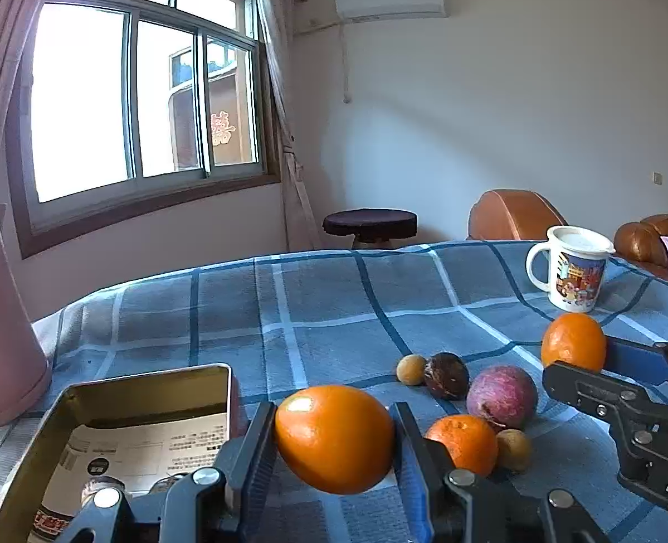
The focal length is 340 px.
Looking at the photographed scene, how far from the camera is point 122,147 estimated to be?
124.3 cm

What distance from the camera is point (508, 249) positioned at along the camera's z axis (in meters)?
0.475

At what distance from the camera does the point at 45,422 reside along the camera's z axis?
15.7 cm

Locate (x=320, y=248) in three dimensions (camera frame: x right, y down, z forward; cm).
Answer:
(-10.8, -18.2, 268.6)

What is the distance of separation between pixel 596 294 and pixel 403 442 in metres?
0.442

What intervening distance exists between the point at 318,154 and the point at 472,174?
1.184 metres

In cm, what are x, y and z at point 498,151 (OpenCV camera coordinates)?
(120.2, -92.9, 223.2)

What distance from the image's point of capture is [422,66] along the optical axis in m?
2.187

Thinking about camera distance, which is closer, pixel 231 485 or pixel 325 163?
pixel 231 485

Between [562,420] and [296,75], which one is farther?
[296,75]

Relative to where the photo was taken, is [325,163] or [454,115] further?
[325,163]

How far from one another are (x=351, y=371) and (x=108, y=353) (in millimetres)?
275

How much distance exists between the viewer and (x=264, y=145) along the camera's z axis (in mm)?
2300

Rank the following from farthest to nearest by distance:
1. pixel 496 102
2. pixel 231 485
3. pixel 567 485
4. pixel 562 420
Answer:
pixel 496 102 > pixel 562 420 > pixel 567 485 > pixel 231 485

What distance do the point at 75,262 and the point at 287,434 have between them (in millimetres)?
1250

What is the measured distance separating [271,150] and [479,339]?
2308 mm

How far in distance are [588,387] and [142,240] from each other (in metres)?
1.499

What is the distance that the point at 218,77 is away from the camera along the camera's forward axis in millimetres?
1860

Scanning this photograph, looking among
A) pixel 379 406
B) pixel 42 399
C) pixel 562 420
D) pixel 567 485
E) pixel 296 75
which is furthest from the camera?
pixel 296 75

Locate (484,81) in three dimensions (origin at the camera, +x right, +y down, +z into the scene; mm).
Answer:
(1097, -1449, 2085)

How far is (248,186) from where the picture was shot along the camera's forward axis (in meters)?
2.072

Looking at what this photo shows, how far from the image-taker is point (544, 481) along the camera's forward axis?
155 millimetres

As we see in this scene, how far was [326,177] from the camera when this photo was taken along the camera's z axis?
8.764ft
